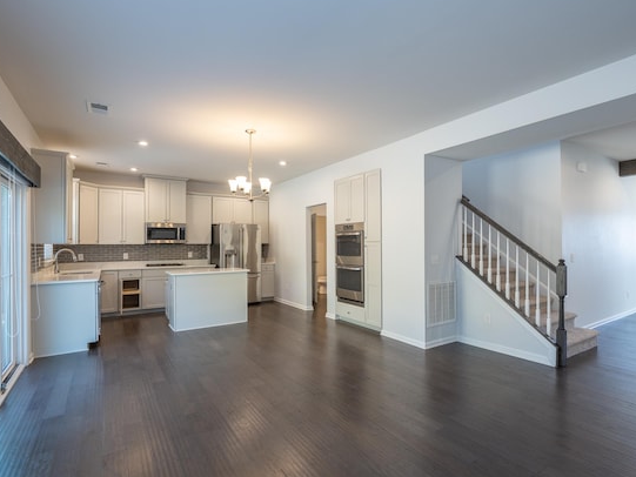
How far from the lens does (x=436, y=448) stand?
225 cm

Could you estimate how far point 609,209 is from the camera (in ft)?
18.5

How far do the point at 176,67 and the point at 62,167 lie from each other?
107 inches

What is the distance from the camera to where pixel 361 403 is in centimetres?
294

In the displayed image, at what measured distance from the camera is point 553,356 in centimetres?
364

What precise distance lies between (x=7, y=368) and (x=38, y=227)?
1.64 m

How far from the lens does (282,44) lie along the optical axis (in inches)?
99.0

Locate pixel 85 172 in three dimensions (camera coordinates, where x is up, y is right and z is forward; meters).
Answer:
(1.24, -4.32, 6.98)

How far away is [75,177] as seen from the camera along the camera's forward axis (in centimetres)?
680

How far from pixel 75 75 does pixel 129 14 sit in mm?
1193

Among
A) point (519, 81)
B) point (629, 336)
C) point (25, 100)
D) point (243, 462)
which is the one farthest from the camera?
point (629, 336)

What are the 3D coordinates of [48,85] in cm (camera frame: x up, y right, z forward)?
(133, -232, 327)

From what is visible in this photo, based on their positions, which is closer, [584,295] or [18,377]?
[18,377]

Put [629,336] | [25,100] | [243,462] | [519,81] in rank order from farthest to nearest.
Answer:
1. [629,336]
2. [25,100]
3. [519,81]
4. [243,462]

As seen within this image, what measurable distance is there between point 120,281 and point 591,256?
26.1ft

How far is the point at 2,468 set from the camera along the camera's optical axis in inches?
87.5

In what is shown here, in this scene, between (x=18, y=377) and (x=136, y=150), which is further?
(x=136, y=150)

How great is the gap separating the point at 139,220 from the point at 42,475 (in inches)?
225

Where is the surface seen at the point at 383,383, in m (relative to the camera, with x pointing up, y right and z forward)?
(-1.37, 0.63, 3.35)

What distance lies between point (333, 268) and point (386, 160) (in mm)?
2139

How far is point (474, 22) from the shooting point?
2222 millimetres

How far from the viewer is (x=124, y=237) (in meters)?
7.11
